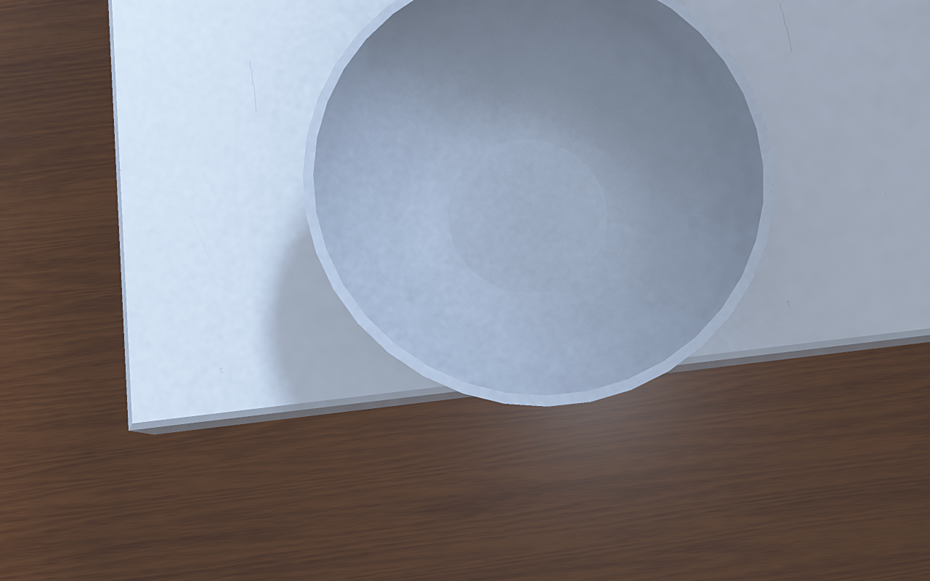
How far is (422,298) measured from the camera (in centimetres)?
29.9

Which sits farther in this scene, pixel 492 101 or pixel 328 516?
pixel 328 516

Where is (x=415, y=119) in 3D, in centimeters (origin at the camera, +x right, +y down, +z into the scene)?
(-1.6, -5.6, 30.9)

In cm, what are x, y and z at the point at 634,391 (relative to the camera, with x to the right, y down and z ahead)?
(17.0, 10.1, 94.1)

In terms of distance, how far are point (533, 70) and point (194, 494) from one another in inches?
28.54

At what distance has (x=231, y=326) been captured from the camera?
31.1 cm

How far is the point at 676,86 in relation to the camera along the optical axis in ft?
0.97

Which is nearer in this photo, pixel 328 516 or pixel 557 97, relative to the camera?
pixel 557 97

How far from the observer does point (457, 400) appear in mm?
939

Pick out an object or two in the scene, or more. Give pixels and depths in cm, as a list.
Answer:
- bowl (538,191): 31.6 cm

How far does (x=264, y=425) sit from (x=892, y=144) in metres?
0.72

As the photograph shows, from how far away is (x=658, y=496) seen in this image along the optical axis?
0.92m

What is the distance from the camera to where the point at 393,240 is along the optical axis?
30.3 centimetres

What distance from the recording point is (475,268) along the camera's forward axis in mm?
311

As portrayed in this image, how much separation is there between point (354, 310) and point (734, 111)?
127 mm

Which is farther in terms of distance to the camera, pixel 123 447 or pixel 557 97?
pixel 123 447

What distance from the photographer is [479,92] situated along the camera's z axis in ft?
1.03

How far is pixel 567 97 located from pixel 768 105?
71 millimetres
